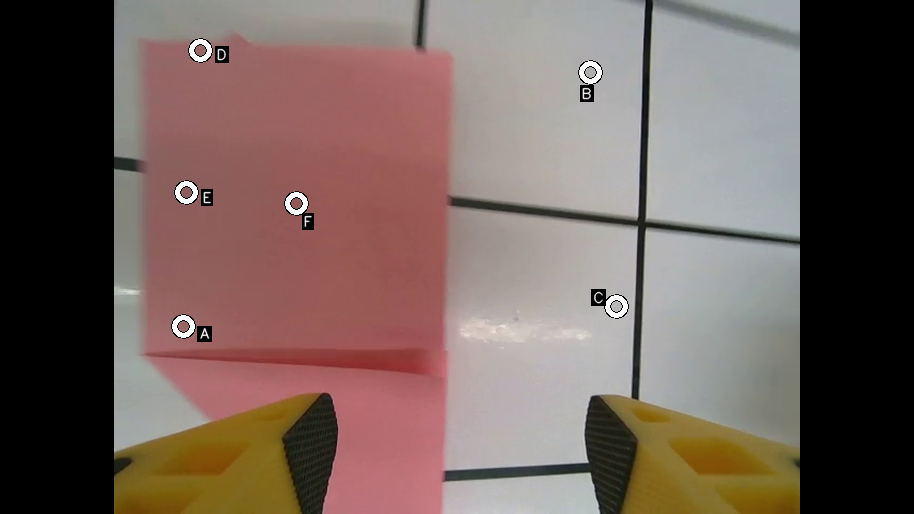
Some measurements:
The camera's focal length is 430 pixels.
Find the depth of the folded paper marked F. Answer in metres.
Around 0.14 metres

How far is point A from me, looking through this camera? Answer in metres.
Around 0.13 metres

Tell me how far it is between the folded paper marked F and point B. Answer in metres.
Around 0.13 metres

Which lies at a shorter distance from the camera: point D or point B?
Point D

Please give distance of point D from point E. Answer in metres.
Around 0.05 metres

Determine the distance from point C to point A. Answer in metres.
Around 0.16 metres

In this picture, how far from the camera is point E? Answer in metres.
Around 0.13 metres

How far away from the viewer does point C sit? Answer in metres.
Around 0.17 metres

